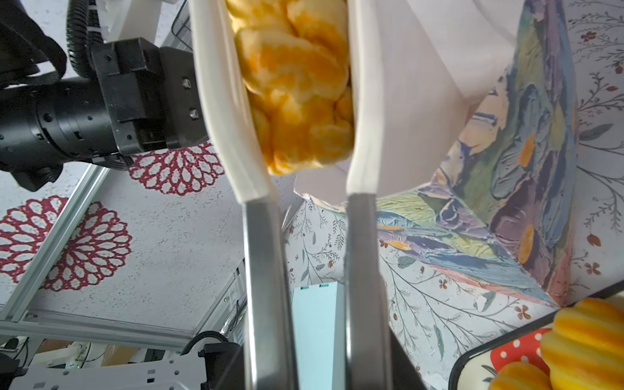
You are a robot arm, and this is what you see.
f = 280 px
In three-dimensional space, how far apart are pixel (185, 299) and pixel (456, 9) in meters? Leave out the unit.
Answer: 0.782
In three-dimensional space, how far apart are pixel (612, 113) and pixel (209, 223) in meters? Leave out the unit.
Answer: 0.697
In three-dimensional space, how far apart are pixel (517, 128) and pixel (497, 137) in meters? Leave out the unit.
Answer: 0.017
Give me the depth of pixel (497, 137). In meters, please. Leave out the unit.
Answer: 0.131
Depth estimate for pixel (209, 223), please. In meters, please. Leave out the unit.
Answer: 0.670
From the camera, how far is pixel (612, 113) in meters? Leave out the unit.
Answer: 0.296
